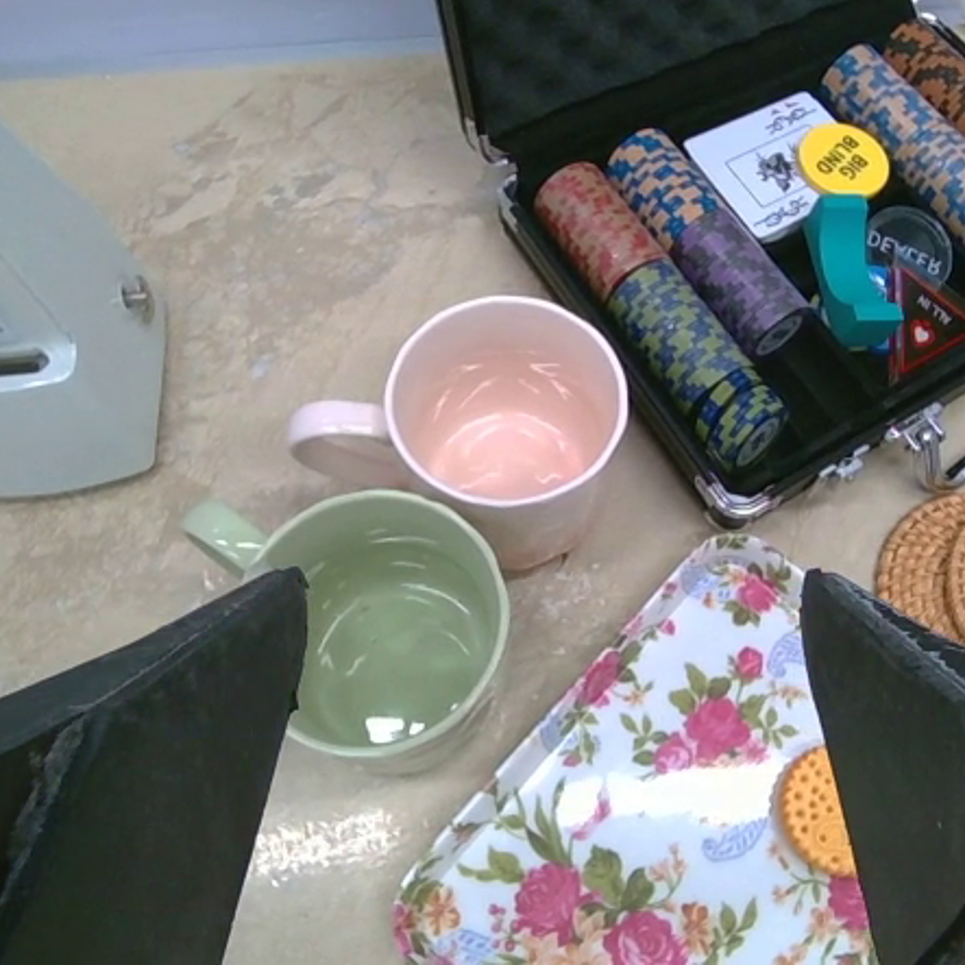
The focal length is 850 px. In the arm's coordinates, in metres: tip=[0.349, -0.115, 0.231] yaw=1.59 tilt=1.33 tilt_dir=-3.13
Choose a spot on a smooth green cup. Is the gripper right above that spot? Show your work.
Smooth green cup: at (406, 593)
Where the gripper would land: (537, 756)
Error right in the image ≈ -0.057 m
Error up in the image ≈ 0.063 m
Image right, in the arm's axes = (cos(yaw), sin(yaw)) = (cos(1.59), sin(1.59)) = (-0.019, 1.000)
Image up, in the arm's axes = (-sin(yaw), cos(yaw)) = (-1.000, -0.019)
Move = error right * image right + error up * image up = -0.057 * (-0.019, 1.000) + 0.063 * (-1.000, -0.019) = (-0.062, -0.058) m
Target = tip + move = (0.349, -0.115) + (-0.062, -0.058) = (0.287, -0.173) m
Distance to move = sqrt((-0.062)^2 + (-0.058)^2) = 0.085 m
Lined up (within 0.02 m)? 0.085 >= 0.02, so no
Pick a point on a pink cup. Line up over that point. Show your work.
Pink cup: at (499, 421)
Where the gripper would land: (537, 756)
Error right in the image ≈ -0.022 m
Error up in the image ≈ 0.144 m
Image right, in the arm's axes = (cos(yaw), sin(yaw)) = (cos(1.59), sin(1.59)) = (-0.019, 1.000)
Image up, in the arm's axes = (-sin(yaw), cos(yaw)) = (-1.000, -0.019)
Move = error right * image right + error up * image up = -0.022 * (-0.019, 1.000) + 0.144 * (-1.000, -0.019) = (-0.144, -0.025) m
Target = tip + move = (0.349, -0.115) + (-0.144, -0.025) = (0.205, -0.140) m
Distance to move = sqrt((-0.144)^2 + (-0.025)^2) = 0.146 m
Already lined up (within 0.02 m)? 0.146 >= 0.02, so no
